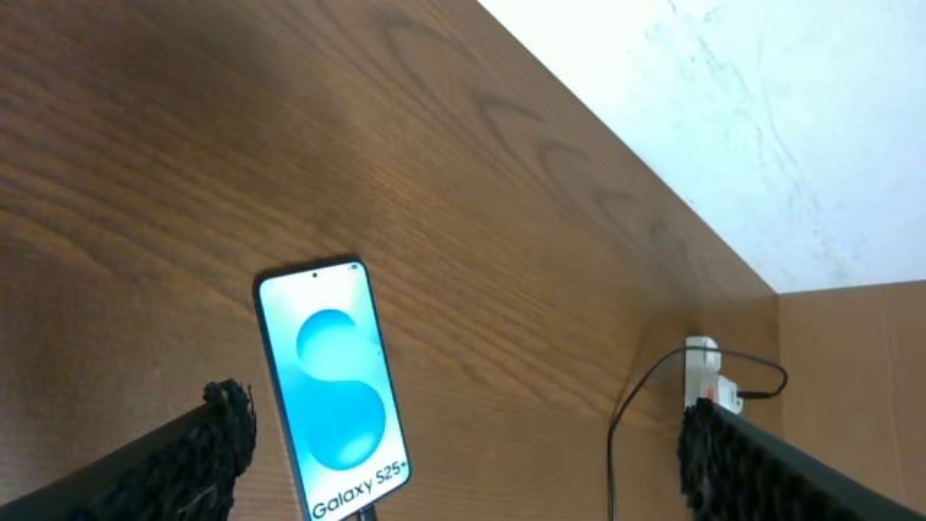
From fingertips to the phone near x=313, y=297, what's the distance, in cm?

22.1 centimeters

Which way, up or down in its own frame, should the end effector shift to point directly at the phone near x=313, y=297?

down

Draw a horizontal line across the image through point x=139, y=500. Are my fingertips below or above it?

above

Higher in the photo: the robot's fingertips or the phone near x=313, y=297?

the phone near x=313, y=297

